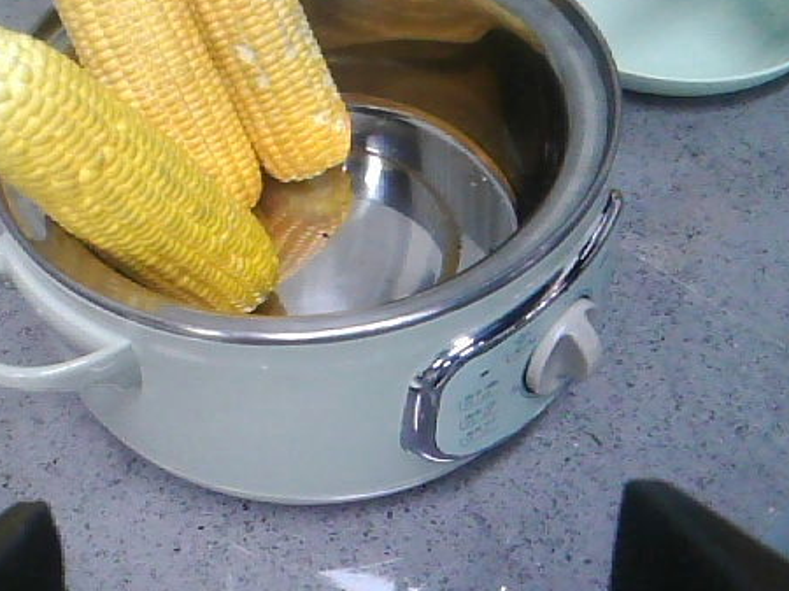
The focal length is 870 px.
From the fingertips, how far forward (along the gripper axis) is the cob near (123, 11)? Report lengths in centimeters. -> Estimated 25.3 cm.
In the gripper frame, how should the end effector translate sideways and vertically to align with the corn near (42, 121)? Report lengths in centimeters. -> It's 8.4 cm left and 3.5 cm up.
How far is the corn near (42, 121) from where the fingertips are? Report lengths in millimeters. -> Around 185 mm to the corn near (42, 121).
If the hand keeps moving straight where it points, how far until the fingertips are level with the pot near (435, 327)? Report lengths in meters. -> About 0.150 m.
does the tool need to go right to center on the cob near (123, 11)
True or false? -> false
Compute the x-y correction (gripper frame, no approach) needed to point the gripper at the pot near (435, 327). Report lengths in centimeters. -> It's 3.3 cm right and 2.6 cm down in the gripper's frame.
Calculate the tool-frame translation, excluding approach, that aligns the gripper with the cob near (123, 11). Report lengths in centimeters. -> Aligning the claw with the cob near (123, 11) in the gripper frame takes 7.7 cm left and 6.3 cm up.
